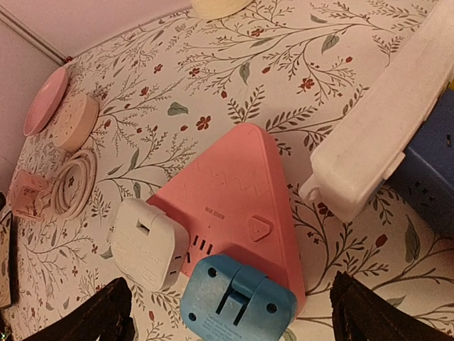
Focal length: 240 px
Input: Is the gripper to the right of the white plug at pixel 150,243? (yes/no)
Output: Yes
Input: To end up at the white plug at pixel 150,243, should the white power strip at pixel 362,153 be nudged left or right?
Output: Left
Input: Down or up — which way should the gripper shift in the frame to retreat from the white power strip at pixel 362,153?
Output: Down
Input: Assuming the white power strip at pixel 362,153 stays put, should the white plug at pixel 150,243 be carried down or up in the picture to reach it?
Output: Up
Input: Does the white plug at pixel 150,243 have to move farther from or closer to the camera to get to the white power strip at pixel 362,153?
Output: Closer
